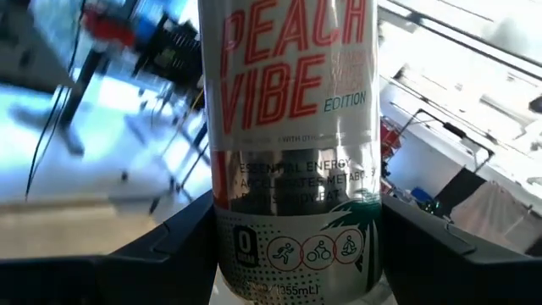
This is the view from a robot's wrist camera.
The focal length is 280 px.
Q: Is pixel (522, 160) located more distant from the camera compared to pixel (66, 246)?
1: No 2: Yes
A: 2
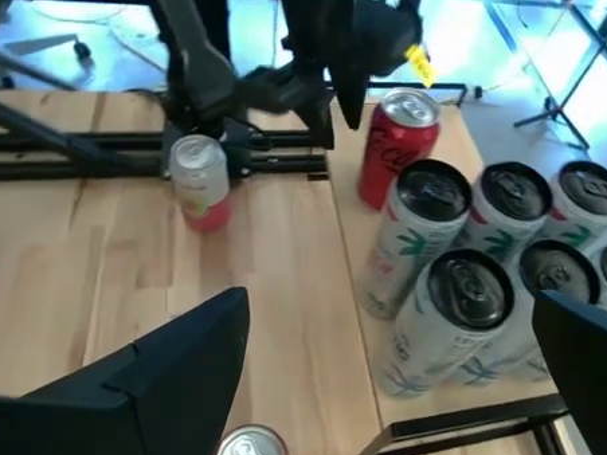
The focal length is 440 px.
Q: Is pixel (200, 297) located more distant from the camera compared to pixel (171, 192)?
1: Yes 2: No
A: 2
